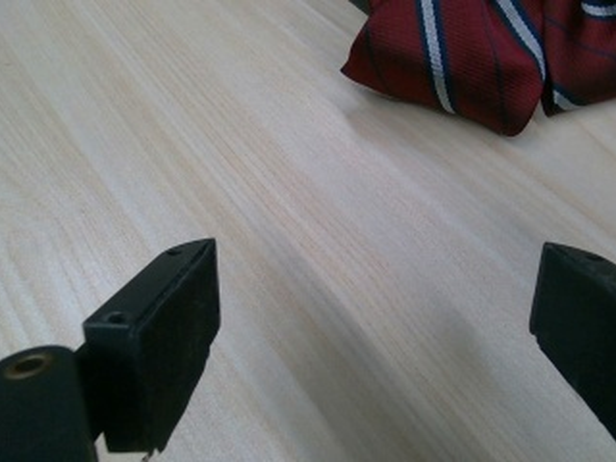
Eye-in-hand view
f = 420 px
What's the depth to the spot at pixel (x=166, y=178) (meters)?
0.157m
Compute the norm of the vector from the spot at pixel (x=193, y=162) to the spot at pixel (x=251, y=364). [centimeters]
7.6cm
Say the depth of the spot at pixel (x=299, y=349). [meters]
0.131m
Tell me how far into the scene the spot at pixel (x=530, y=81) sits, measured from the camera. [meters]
0.133m
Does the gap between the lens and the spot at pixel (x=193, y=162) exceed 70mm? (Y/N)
Y
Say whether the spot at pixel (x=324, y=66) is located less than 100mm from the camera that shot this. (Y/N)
N
